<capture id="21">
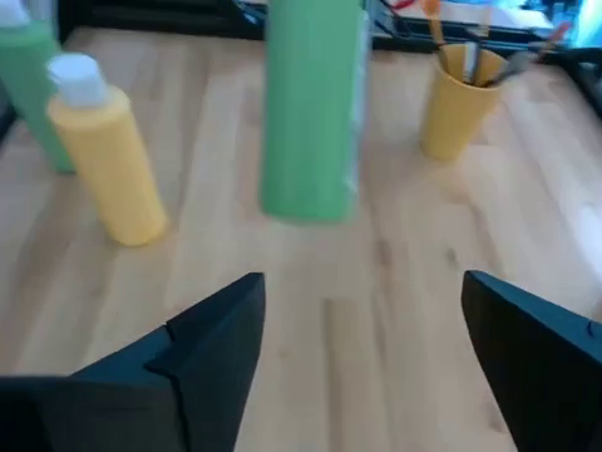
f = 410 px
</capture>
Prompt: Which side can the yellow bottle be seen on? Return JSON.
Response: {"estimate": "left"}

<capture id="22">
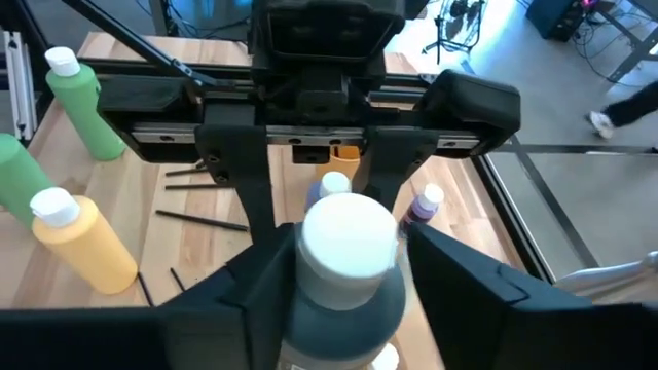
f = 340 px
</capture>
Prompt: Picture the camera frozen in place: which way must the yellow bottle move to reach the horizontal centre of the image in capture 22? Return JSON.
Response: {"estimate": "right"}

